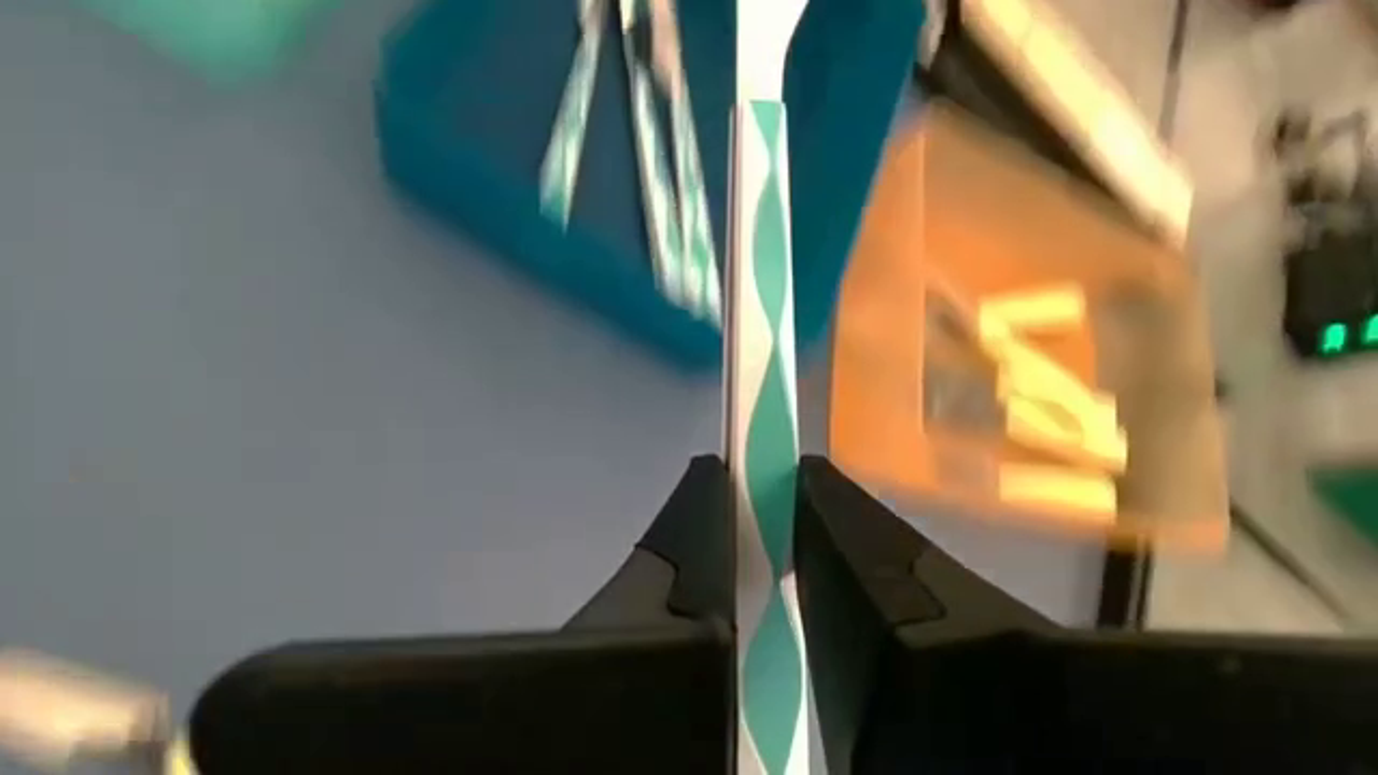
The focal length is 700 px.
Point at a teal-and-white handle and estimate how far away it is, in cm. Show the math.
Position in the image: (763, 401)
Edge pixels: (727, 438), (798, 436)
Size in pixels = √((798 − 727)² + (438 − 436)²) = 71 px
True size ≈ 1.0 cm
Depth = focal length × true size ÷ size in pixels = 700 × 1.0 ÷ 71 = 9.9 cm
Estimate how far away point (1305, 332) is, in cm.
271.2
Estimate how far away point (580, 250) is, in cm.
25.3
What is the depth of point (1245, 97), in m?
2.81
